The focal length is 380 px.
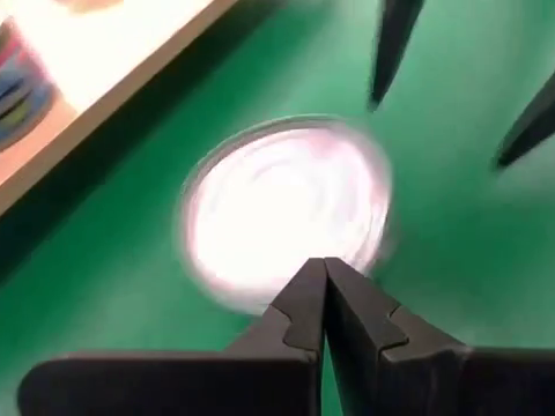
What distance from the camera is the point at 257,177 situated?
15.3 centimetres

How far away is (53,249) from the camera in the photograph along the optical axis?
209 millimetres

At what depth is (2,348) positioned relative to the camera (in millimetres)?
180

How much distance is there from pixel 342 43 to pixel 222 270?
7.77 inches

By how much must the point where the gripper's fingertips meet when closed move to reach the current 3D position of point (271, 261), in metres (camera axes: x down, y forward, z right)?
(0.000, 0.027, -0.017)

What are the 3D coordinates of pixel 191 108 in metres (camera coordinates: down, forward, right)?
(-0.067, 0.254, -0.058)

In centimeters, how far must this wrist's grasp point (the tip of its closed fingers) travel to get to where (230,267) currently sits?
4.4

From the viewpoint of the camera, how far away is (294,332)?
0.208ft

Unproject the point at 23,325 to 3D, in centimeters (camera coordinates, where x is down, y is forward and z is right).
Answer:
(5.7, 18.5, -12.3)

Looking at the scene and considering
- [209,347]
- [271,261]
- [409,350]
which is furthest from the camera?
[209,347]

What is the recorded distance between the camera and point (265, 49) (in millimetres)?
276

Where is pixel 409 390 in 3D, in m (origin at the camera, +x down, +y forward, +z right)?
(0.024, 0.048, 0.017)

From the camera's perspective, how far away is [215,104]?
0.825ft

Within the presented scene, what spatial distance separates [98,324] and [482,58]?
261mm

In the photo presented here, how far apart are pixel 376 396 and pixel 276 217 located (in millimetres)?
89

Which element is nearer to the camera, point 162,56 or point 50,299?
point 50,299

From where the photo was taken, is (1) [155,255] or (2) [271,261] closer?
(2) [271,261]

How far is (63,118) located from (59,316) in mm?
100

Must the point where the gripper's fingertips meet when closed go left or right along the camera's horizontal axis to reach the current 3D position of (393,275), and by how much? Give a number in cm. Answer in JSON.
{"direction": "right", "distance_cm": 3.6}

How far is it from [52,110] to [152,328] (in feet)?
0.423

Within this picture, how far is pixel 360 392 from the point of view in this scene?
6.9cm

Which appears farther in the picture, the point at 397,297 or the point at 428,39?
the point at 428,39

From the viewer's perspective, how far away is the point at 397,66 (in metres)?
0.157

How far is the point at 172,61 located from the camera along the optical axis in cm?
29.0

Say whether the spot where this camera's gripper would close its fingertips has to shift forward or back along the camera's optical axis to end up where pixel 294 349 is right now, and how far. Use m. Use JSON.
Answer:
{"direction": "back", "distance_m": 0.051}

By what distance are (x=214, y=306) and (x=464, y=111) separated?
16.8cm

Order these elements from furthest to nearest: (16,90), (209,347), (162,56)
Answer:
(162,56) → (16,90) → (209,347)
